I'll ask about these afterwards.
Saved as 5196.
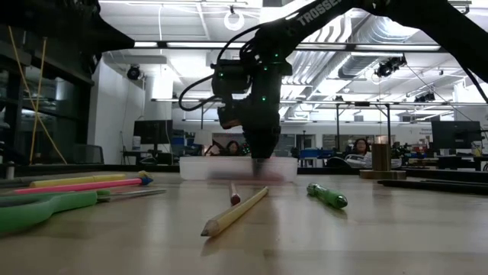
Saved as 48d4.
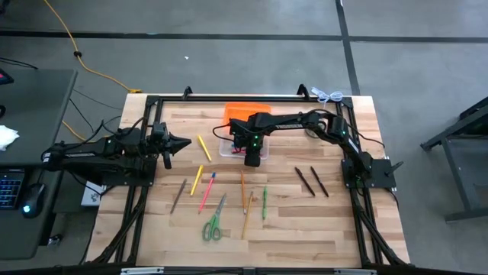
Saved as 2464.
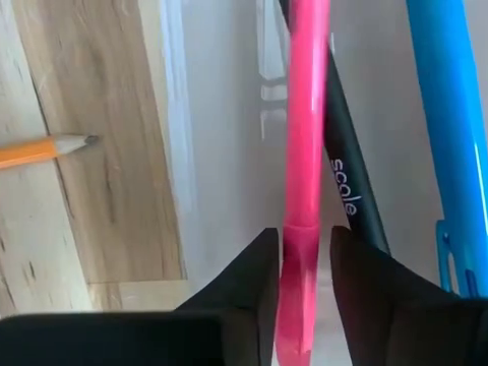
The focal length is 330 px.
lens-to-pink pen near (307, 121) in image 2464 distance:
3.5 inches
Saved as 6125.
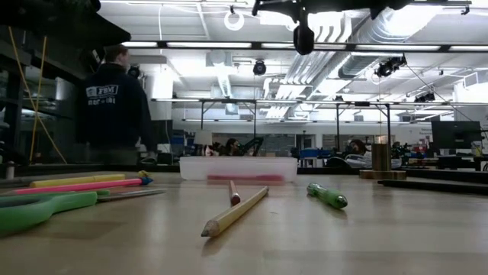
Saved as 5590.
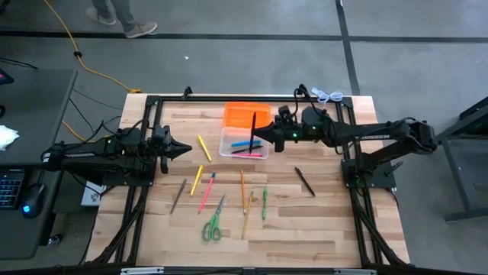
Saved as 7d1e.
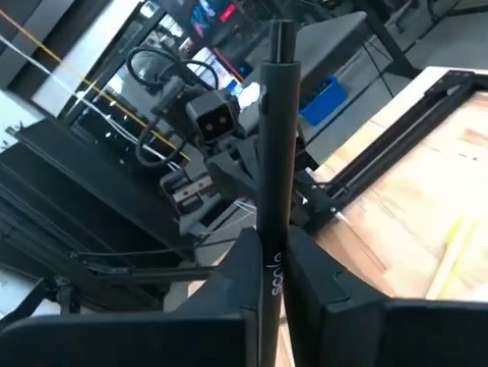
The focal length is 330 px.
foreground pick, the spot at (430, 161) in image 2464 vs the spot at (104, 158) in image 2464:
the spot at (430, 161) in image 2464
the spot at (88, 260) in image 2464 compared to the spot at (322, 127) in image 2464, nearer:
the spot at (322, 127) in image 2464
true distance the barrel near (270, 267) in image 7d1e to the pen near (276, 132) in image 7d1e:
1.5 inches
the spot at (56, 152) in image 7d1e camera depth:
95.3 inches
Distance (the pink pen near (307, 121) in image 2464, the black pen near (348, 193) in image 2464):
1.0 inches
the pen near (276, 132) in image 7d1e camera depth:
3.4 inches
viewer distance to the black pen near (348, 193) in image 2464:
3.7 inches
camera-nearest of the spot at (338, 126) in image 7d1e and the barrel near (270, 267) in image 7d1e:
the barrel near (270, 267) in image 7d1e
